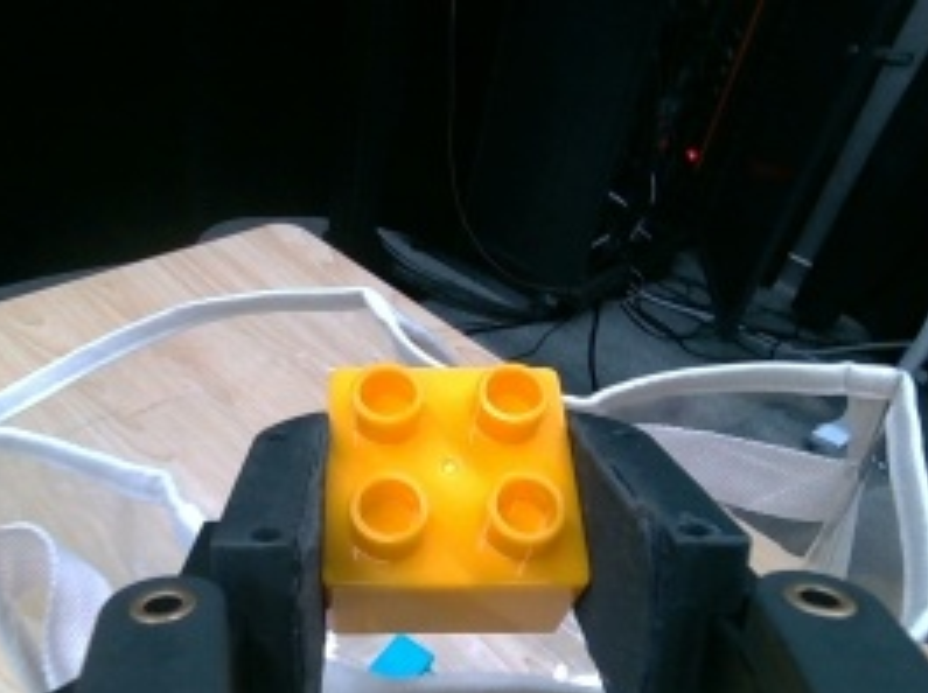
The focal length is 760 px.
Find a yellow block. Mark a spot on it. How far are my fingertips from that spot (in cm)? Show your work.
Where the fingertips would meet: at (444, 478), depth ≈ 11.2 cm
Yellow block: at (449, 491), depth ≈ 9.8 cm
Ahead = object depth - fingertip depth = 9.8 - 11.2 = -1.4 cm
Right of the fingertips ≈ 0.0 cm
Down from the fingertips ≈ 0.1 cm
Total distance = √(ahead² + right² + down²) = √((-1.4)² + 0.0² + 0.1²) = 1.4 cm
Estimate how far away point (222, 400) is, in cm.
48.5
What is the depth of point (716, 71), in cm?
187.9
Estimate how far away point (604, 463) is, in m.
0.089
